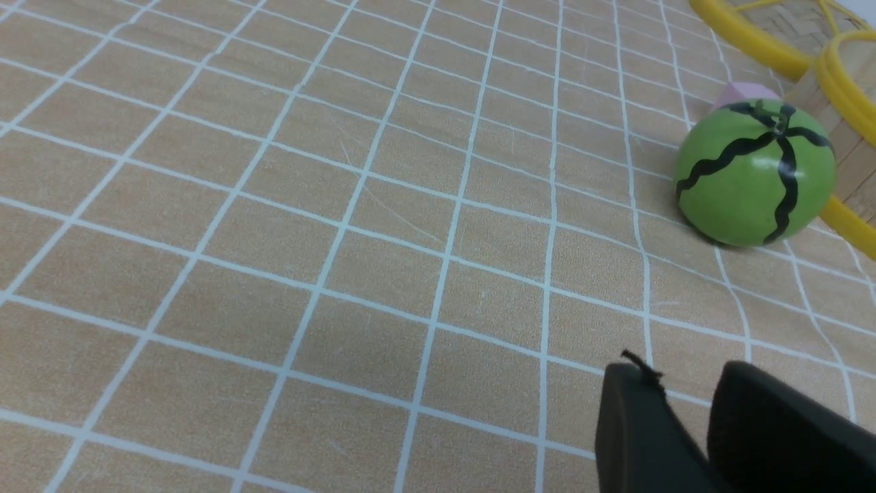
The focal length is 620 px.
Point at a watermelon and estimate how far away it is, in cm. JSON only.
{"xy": [755, 165], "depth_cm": 29.4}
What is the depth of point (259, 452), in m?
0.194
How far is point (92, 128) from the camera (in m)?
0.266
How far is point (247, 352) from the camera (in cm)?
21.5
